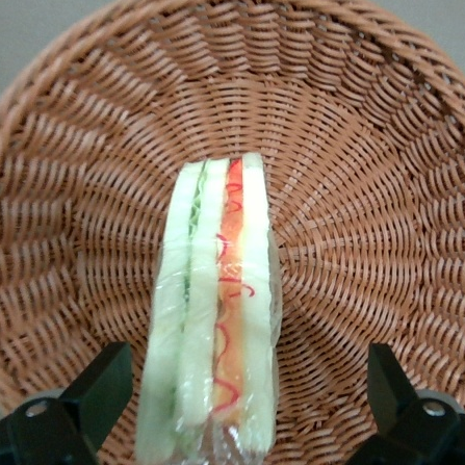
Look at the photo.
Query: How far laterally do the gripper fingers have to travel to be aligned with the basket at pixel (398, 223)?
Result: right: 0.086 metres
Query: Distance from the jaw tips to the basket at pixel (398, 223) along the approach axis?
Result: approx. 0.099 metres
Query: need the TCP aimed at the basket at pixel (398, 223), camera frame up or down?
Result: up
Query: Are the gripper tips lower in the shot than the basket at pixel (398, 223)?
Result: yes
